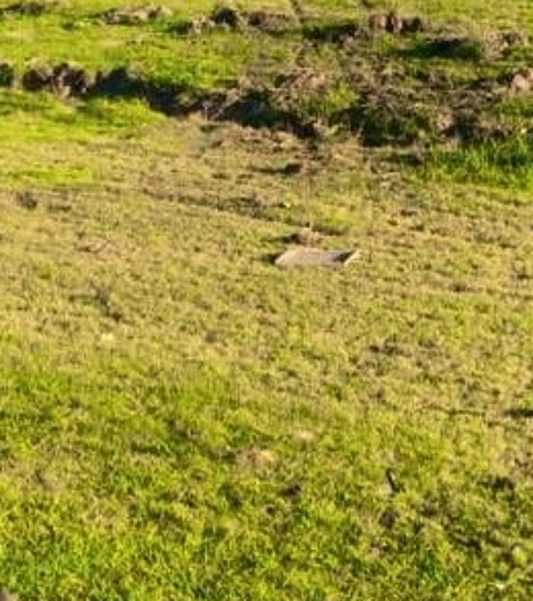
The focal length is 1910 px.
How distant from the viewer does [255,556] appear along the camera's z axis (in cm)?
878

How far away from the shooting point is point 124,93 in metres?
22.4

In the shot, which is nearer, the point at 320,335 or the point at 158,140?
the point at 320,335

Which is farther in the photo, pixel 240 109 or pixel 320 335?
pixel 240 109

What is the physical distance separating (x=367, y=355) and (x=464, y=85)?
892 centimetres

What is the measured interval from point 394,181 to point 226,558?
359 inches

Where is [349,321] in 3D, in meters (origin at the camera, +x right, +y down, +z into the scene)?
(0.55, 0.14, 12.81)

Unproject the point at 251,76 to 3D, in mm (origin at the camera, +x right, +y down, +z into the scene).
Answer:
(-180, -2559, 22052)

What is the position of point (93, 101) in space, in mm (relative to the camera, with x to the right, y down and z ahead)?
(-2018, -2315, 22296)

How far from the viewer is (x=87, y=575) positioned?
854cm

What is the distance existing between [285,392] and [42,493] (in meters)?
2.08

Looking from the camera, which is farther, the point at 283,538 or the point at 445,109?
the point at 445,109

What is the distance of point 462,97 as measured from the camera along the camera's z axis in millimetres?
19743

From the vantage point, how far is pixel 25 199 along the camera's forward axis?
17.2 metres

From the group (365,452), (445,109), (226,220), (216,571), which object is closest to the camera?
(216,571)

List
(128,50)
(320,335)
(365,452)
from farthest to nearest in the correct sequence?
(128,50)
(320,335)
(365,452)

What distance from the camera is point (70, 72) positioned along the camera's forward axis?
23268mm

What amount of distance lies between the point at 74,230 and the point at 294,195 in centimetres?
214

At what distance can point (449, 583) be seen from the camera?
846cm

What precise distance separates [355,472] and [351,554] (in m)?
1.08

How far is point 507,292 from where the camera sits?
44.2 ft

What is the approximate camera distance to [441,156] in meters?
18.0

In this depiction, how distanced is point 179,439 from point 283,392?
1.01 meters
